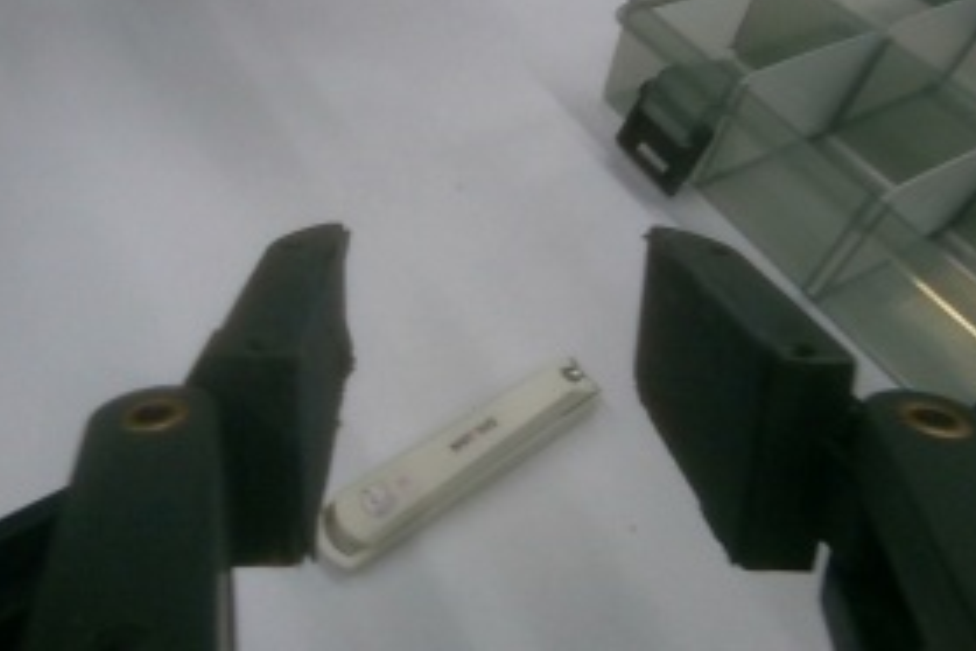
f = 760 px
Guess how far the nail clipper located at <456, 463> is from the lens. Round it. Its depth is about 0.16 meters.
